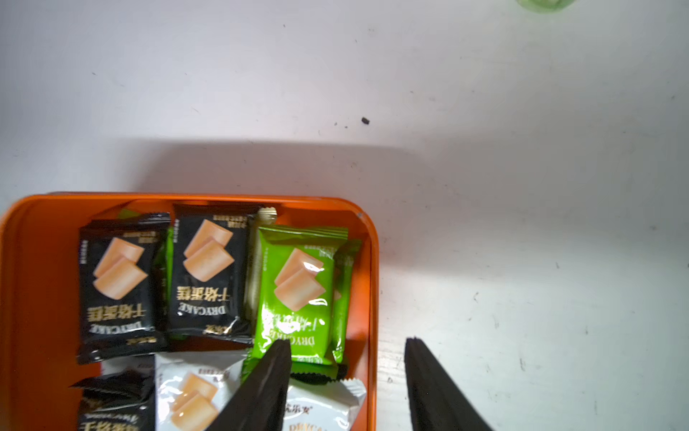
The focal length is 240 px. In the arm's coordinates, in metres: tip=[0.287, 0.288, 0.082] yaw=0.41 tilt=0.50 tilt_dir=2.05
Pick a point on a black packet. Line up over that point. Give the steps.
Black packet: at (120, 322)
Where the gripper would land: (349, 304)
Error right in the image ≈ -0.129 m
Error up in the image ≈ -0.006 m
Image right, in the arm's axes = (cos(yaw), sin(yaw)) = (cos(0.41), sin(0.41)) = (0.917, 0.399)
Image up, in the arm's axes = (-sin(yaw), cos(yaw)) = (-0.399, 0.917)
Move = error right * image right + error up * image up = -0.129 * (0.917, 0.399) + (-0.006) * (-0.399, 0.917) = (-0.116, -0.057) m
Goal = tip + move = (0.287, 0.288) + (-0.116, -0.057) = (0.171, 0.231) m
Distance to move = sqrt((-0.116)^2 + (-0.057)^2) = 0.129 m
Lined up before moving (within 0.02 m)? 0.129 >= 0.02, so no
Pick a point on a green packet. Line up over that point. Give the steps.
Green packet: at (348, 252)
Where the gripper would land: (349, 304)
Error right in the image ≈ -0.001 m
Error up in the image ≈ 0.030 m
Image right, in the arm's axes = (cos(yaw), sin(yaw)) = (cos(0.41), sin(0.41)) = (0.917, 0.399)
Image up, in the arm's axes = (-sin(yaw), cos(yaw)) = (-0.399, 0.917)
Move = error right * image right + error up * image up = -0.001 * (0.917, 0.399) + 0.030 * (-0.399, 0.917) = (-0.013, 0.027) m
Goal = tip + move = (0.287, 0.288) + (-0.013, 0.027) = (0.274, 0.315) m
Distance to move = sqrt((-0.013)^2 + 0.027^2) = 0.030 m
Lined up before moving (within 0.02 m)? 0.030 >= 0.02, so no
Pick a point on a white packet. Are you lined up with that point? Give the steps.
White packet: at (197, 378)
Where the gripper would land: (349, 304)
Error right in the image ≈ -0.085 m
Error up in the image ≈ -0.035 m
Image right, in the arm's axes = (cos(yaw), sin(yaw)) = (cos(0.41), sin(0.41)) = (0.917, 0.399)
Image up, in the arm's axes = (-sin(yaw), cos(yaw)) = (-0.399, 0.917)
Move = error right * image right + error up * image up = -0.085 * (0.917, 0.399) + (-0.035) * (-0.399, 0.917) = (-0.064, -0.066) m
Goal = tip + move = (0.287, 0.288) + (-0.064, -0.066) = (0.223, 0.222) m
Distance to move = sqrt((-0.064)^2 + (-0.066)^2) = 0.092 m
Lined up (within 0.02 m)? 0.092 >= 0.02, so no
